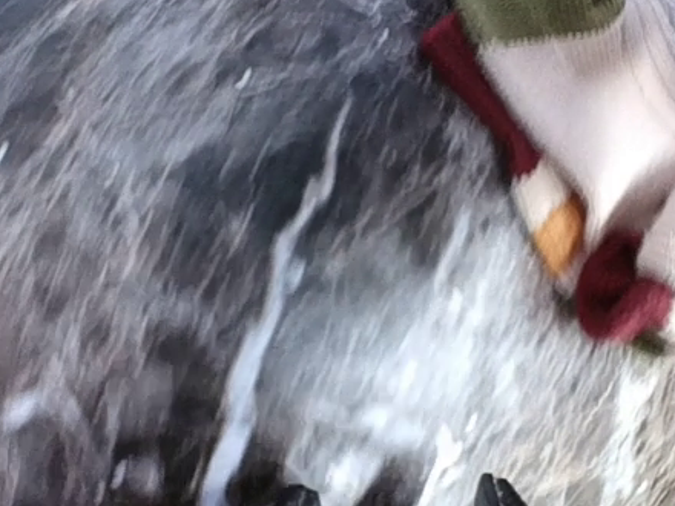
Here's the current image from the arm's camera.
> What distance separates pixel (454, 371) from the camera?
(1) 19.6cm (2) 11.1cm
2
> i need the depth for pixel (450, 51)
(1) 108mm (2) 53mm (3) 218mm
1
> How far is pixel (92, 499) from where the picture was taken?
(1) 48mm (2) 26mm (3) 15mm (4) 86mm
4
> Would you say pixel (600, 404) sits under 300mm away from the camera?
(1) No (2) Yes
2
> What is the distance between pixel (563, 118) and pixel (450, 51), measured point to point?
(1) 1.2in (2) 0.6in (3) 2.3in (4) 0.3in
1
